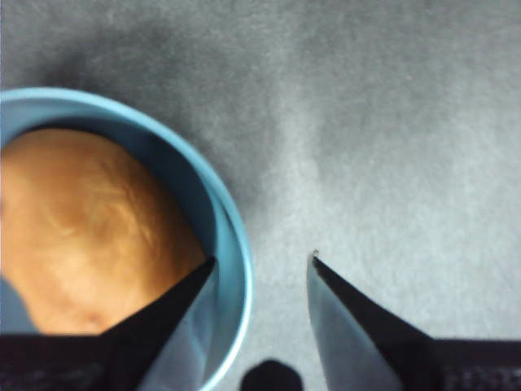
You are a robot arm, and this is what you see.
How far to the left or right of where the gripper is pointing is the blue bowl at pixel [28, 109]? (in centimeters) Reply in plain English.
Around 7.4 cm to the left.
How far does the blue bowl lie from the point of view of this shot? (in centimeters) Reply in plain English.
11.4 cm, roughly.
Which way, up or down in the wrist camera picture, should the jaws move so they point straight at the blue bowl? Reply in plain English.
Up in the wrist-cam view.
